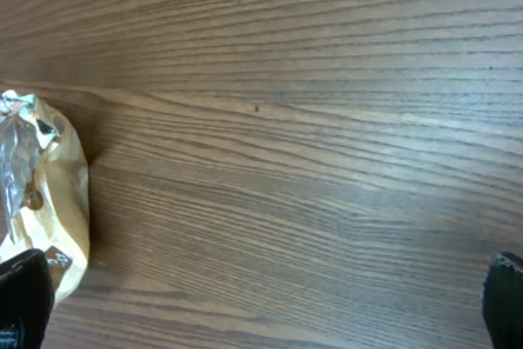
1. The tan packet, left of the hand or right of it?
Left.
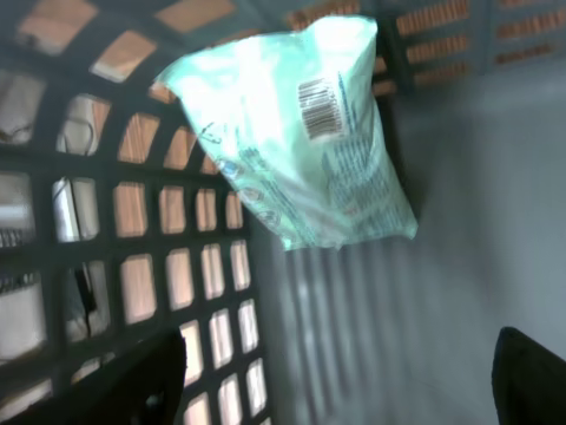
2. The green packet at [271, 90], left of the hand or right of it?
Left.
